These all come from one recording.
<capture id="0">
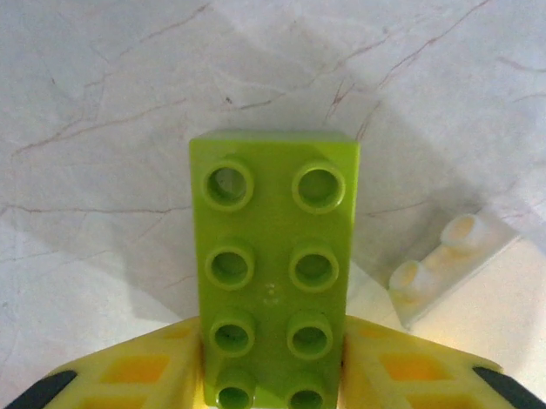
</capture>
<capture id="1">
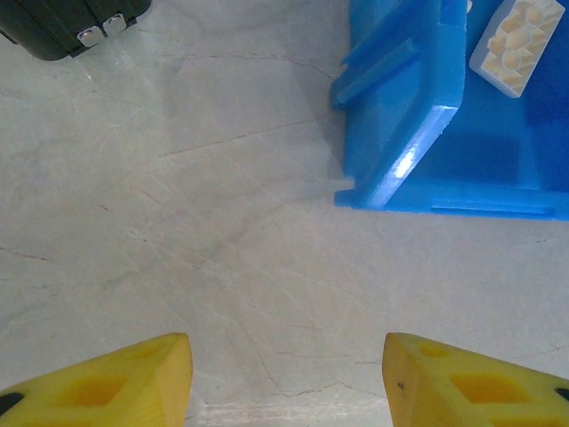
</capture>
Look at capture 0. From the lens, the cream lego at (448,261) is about 3 inches away.
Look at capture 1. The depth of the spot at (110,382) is 3 inches.
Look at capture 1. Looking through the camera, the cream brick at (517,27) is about 9 inches away.
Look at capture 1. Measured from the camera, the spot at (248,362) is 9 inches away.
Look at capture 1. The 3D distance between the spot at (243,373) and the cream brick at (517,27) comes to 11 inches.
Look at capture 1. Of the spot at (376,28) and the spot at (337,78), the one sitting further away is the spot at (337,78).
